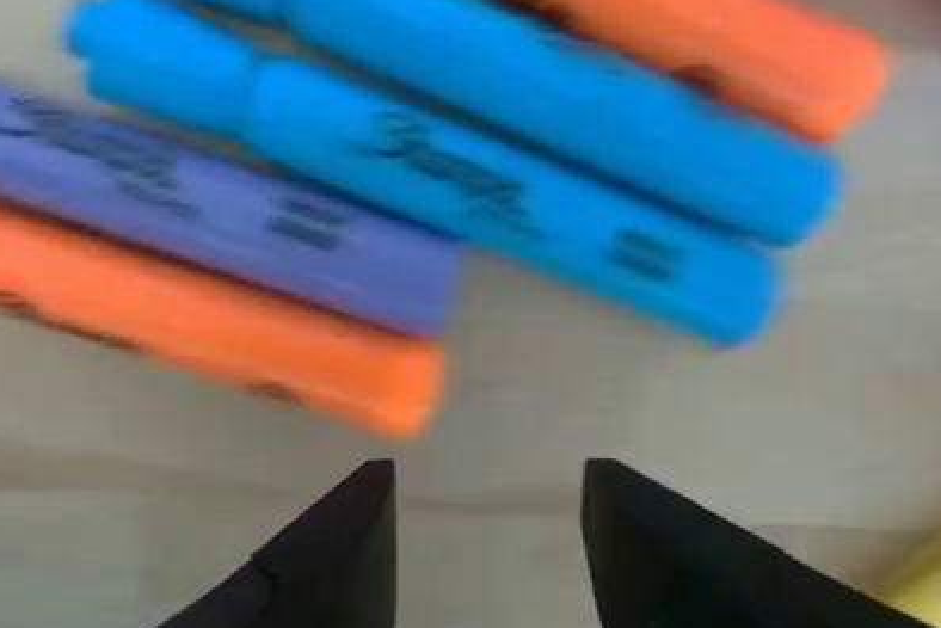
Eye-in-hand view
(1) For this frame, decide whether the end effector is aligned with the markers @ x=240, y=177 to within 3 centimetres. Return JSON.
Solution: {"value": false}
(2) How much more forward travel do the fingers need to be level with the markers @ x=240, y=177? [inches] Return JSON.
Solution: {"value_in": 1.2}
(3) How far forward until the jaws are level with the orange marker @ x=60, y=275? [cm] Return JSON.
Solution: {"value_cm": 2.4}
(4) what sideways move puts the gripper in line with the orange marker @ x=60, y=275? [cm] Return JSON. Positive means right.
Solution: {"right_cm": -6.7}
